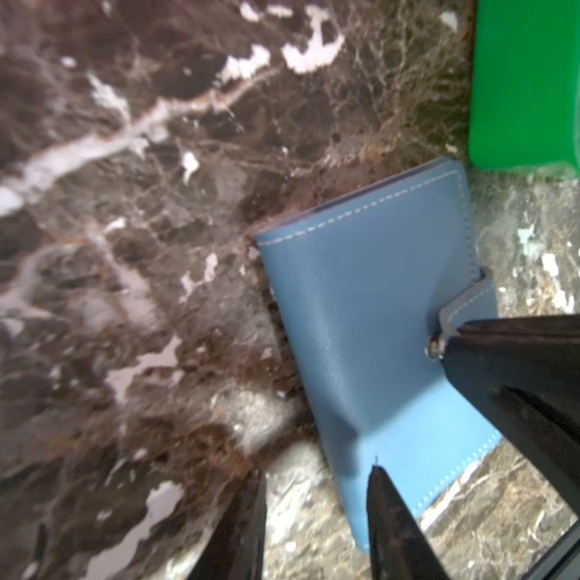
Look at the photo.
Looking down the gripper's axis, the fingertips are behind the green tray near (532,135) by 4.9 cm.
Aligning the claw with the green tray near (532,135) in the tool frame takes 6.8 cm to the right and 8.1 cm up.
